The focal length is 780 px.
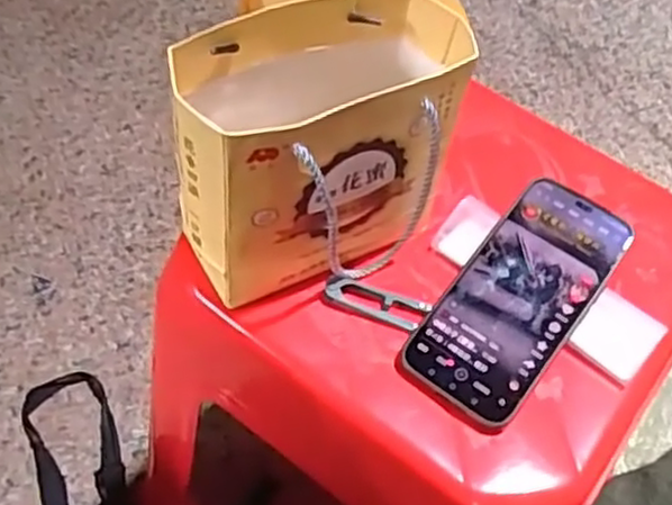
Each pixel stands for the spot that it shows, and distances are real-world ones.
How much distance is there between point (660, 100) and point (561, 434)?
103.0cm

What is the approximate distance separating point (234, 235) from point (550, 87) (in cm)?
104.5

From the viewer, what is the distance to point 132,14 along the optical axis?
4.401 ft

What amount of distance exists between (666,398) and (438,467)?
67.0cm

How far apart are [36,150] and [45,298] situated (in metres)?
0.256

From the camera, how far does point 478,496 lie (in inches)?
17.23

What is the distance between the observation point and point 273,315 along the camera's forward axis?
0.483 metres

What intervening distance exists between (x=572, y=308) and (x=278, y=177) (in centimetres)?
19.8

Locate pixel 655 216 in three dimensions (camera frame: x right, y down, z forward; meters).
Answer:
(0.231, -0.026, 0.555)

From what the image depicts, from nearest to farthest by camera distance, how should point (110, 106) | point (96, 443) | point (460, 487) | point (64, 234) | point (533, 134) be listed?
1. point (460, 487)
2. point (533, 134)
3. point (96, 443)
4. point (64, 234)
5. point (110, 106)

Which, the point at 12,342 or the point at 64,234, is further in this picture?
the point at 64,234

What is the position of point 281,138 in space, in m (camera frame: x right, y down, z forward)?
(-0.026, -0.055, 0.377)

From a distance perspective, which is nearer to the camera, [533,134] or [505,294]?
[505,294]

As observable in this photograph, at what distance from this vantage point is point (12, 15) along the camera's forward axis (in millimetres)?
1339

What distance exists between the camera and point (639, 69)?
136.9cm

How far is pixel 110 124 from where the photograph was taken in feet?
3.893

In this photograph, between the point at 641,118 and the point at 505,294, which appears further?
the point at 641,118

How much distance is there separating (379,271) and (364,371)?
7.1 cm

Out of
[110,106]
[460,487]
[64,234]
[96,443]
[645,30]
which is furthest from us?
[645,30]

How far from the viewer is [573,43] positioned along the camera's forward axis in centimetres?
140.8

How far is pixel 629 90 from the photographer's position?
4.382 feet

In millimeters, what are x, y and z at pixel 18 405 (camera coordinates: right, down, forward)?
(-373, 180, 935)

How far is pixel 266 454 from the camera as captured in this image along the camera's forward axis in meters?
0.908
